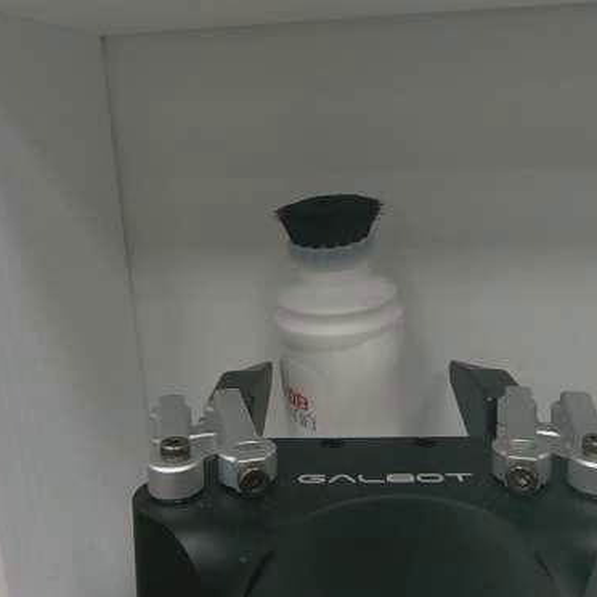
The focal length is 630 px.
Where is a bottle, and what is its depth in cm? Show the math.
Position in the image: (341, 313)
Edges: (275, 316), (402, 316)
Size in pixels = 402 - 275 = 127 px
Actual size ≈ 3.8 cm
Distance from the camera = focal length × actual size / size in pixels = 630 × 3.8 / 127 = 18.9 cm
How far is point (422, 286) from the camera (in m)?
0.23
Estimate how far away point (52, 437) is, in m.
0.18
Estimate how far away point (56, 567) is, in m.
0.18
